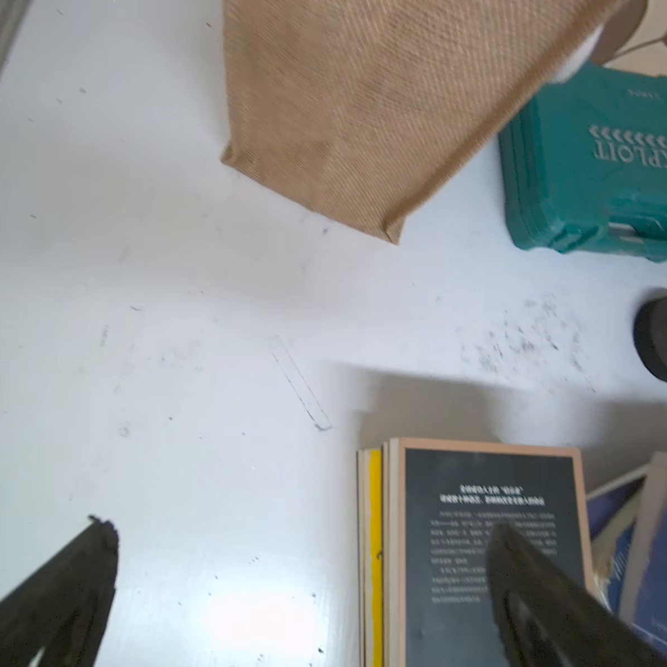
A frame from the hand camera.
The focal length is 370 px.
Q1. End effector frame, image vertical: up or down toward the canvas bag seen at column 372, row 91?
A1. up

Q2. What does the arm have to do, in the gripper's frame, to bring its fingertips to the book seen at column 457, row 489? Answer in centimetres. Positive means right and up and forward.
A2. 11.1, -12.6, 12.7

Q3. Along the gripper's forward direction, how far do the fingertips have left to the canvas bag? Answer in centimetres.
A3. 20.3

